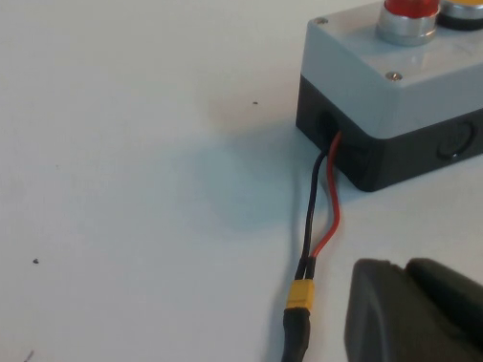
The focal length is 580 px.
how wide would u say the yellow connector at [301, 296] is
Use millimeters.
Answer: Roughly 10 mm.
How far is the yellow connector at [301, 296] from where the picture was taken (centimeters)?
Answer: I'd estimate 25.4 cm.
